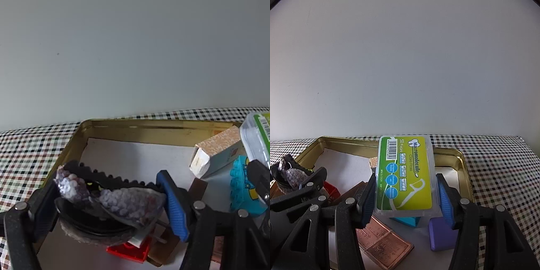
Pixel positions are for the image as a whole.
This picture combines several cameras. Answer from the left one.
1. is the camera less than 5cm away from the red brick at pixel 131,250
Nope
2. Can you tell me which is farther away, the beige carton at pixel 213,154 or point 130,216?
The beige carton at pixel 213,154
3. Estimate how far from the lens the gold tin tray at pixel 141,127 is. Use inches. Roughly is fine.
9in
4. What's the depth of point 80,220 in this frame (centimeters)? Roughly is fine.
8cm
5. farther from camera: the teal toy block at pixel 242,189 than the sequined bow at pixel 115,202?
Yep
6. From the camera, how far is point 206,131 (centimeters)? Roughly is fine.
21cm
